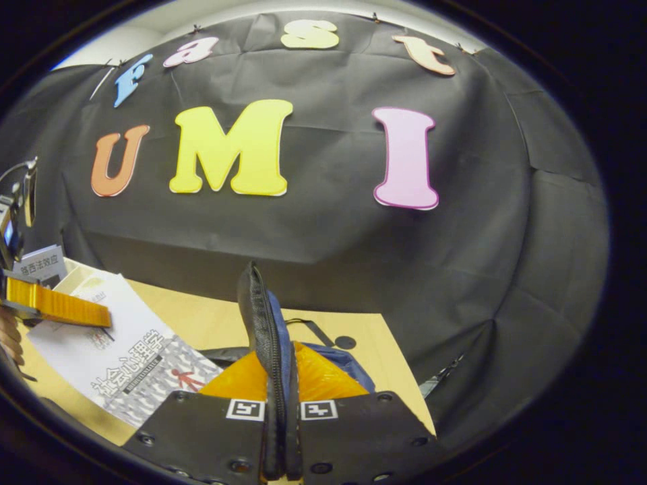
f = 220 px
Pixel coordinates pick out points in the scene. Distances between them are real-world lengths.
Query: What distance is there between pixel x=390, y=149 and pixel x=232, y=306?
Result: Just about 677 mm.
Query: Relative to the camera, is pixel x=390, y=149 nearer than pixel x=232, y=306?
Result: Yes
Query: What is the distance between pixel x=131, y=159 and pixel x=133, y=205, measured point to point?
Result: About 187 mm.
Query: Work out how far pixel x=240, y=215 is from the camera's viewpoint.
Result: It's 555 mm away.
Query: From this vantage point, how far off is pixel x=131, y=159?
Result: 483 mm from the camera.
Query: Identify the one closer to the camera: pixel x=267, y=219 or pixel x=393, y=378.
Result: Pixel x=393, y=378, it seems.
Query: Depth reading at pixel x=133, y=205?
Result: Around 523 mm.
Query: If you stretched a string from pixel x=393, y=378 straight to pixel x=267, y=219, how long would it be?
Result: About 550 mm.
